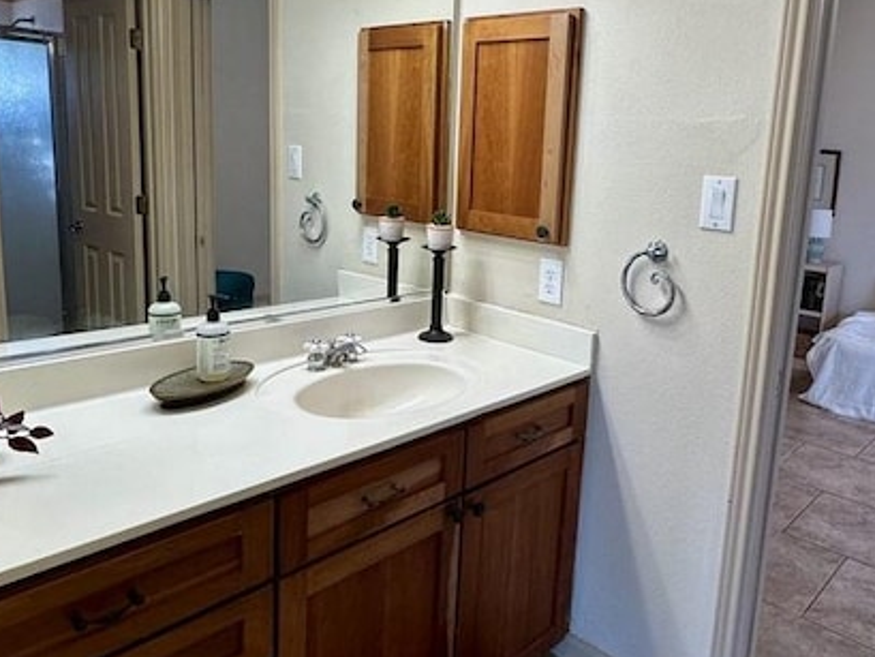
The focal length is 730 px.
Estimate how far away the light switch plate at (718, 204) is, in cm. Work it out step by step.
Edge pixels: (720, 175), (716, 233)
Real size ≈ 12.9 cm
Size in pixels = √((720 - 716)² + (233 - 175)²) = 58 px
Distance from the camera = focal length × real size / size in pixels = 730 × 12.9 / 58 = 162.4 cm
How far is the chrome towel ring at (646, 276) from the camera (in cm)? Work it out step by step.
Edge pixels: (652, 241), (651, 322)
Real size ≈ 19.3 cm
Size in pixels = √((652 - 651)² + (322 - 241)²) = 81 px
Distance from the camera = focal length × real size / size in pixels = 730 × 19.3 / 81 = 173.9 cm
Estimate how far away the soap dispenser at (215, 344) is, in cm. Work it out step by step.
Edge pixels: (213, 295), (213, 382)
Real size ≈ 18.3 cm
Size in pixels = 382 - 295 = 87 px
Distance from the camera = focal length × real size / size in pixels = 730 × 18.3 / 87 = 153.6 cm
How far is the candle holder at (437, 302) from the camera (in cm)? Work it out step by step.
Edge pixels: (447, 250), (434, 344)
Real size ≈ 26.8 cm
Size in pixels = √((447 - 434)² + (344 - 250)²) = 95 px
Distance from the camera = focal length × real size / size in pixels = 730 × 26.8 / 95 = 205.9 cm
